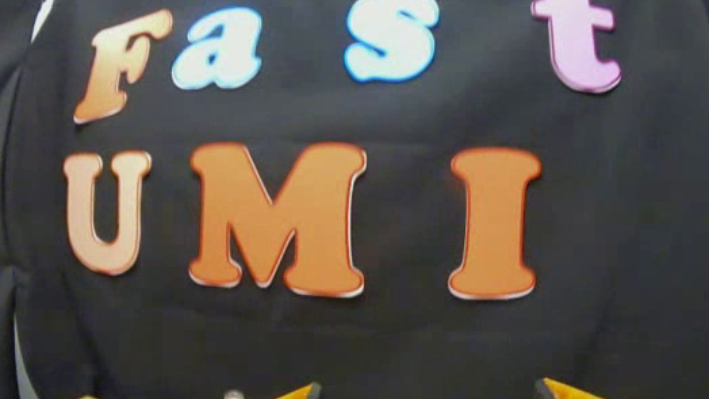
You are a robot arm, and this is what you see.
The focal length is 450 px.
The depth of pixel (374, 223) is 659 mm.
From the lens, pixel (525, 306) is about 617 mm away.
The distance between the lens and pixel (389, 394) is 660 mm.
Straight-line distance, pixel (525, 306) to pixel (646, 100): 445 mm.
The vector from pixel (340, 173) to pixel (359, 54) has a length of 227 mm.
